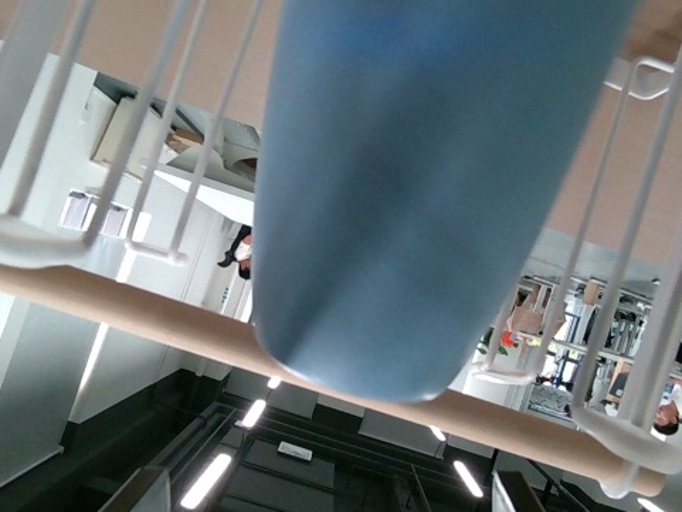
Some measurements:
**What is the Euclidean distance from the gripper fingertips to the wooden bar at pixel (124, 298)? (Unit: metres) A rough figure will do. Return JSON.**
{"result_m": 0.08}

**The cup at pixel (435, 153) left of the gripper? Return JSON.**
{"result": false}

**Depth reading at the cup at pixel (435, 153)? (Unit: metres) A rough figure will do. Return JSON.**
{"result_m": 0.11}

